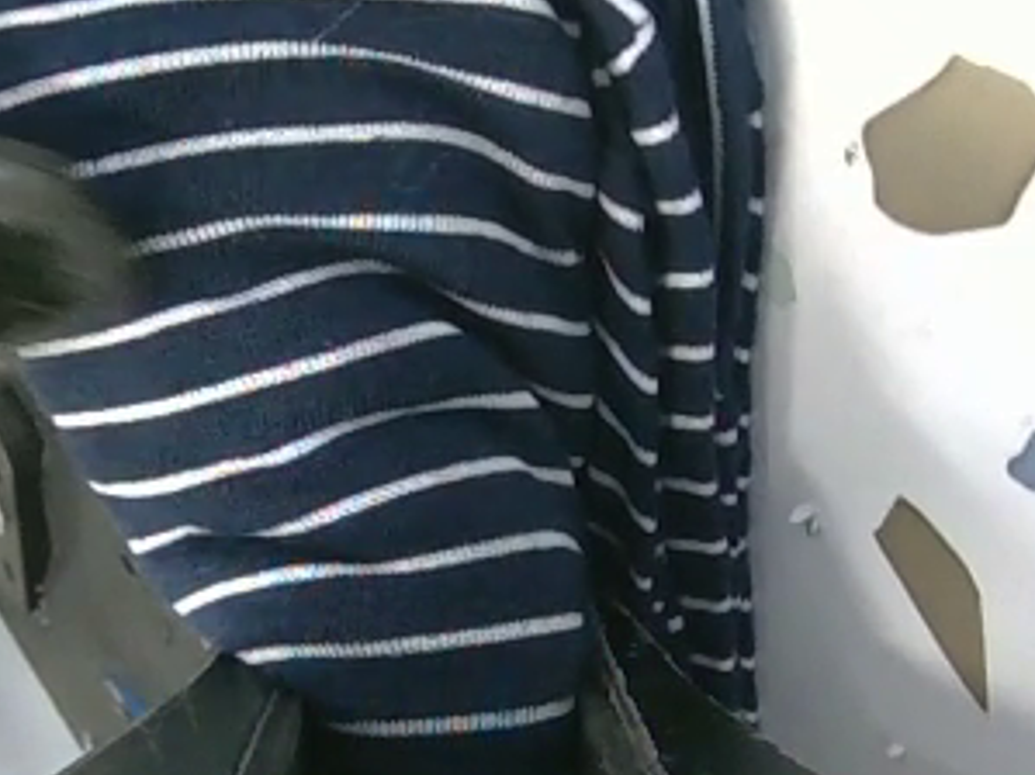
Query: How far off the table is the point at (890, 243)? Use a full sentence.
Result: The point at (890, 243) is 0.0in above the table.
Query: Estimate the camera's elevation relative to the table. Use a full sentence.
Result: The camera is 3.3in above the table.
